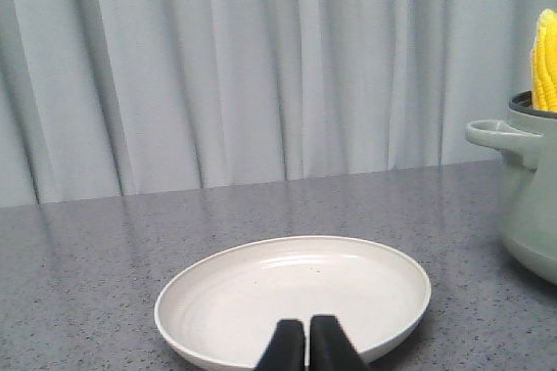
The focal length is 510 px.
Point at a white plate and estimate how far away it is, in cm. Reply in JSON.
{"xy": [219, 311], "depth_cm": 38.5}
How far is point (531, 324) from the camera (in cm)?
35.0
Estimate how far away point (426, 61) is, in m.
0.750
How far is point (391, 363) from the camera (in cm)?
32.1
